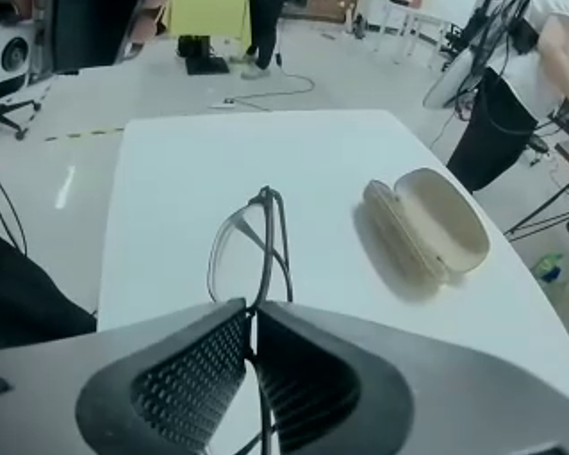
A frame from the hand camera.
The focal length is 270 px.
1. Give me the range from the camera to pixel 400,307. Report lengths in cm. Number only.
33.3
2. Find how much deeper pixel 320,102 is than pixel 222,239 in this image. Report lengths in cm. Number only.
192.8
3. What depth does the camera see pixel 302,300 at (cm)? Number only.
31.7
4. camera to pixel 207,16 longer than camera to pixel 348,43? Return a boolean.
false
